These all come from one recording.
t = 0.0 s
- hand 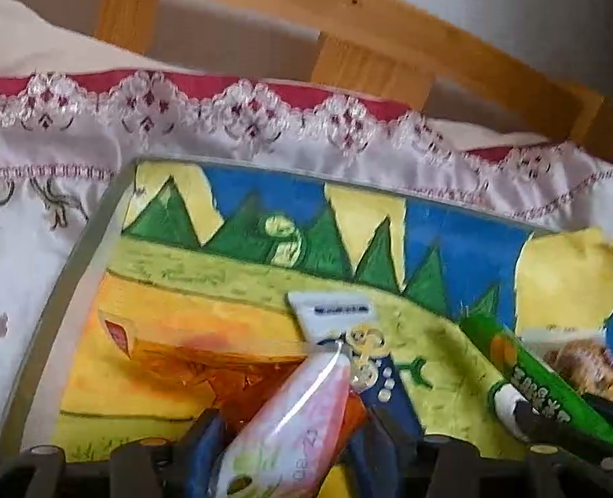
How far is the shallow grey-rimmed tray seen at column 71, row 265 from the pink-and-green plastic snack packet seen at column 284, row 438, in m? 0.138 metres
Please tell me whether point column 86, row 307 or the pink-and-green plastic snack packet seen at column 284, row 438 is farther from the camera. point column 86, row 307
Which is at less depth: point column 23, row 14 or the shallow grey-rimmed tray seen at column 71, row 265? the shallow grey-rimmed tray seen at column 71, row 265
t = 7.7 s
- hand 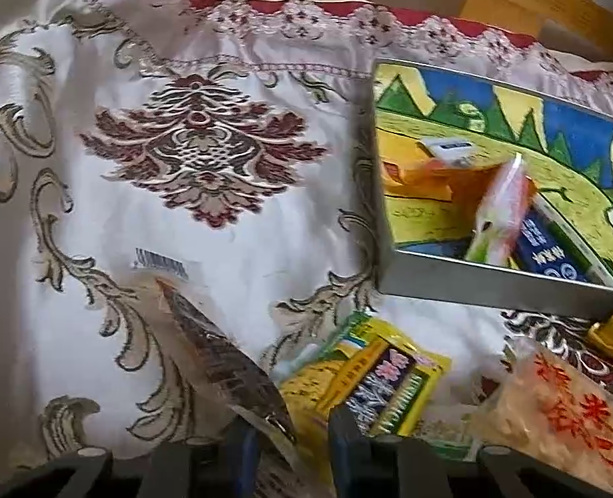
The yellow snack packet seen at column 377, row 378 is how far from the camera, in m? 0.203 metres
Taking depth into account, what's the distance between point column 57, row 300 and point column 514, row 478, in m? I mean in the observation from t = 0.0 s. 0.181 metres
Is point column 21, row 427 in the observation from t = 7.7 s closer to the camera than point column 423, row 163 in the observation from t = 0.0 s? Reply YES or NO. YES
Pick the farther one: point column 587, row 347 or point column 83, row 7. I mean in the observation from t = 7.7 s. point column 83, row 7
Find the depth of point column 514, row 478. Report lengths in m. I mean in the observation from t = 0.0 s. 0.083 metres
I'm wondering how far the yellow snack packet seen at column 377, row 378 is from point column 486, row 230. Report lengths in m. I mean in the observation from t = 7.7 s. 0.114 metres
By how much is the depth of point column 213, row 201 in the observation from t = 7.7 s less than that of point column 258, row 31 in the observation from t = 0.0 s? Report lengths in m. 0.113 metres
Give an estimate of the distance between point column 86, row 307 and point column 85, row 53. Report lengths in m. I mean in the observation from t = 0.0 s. 0.195 metres
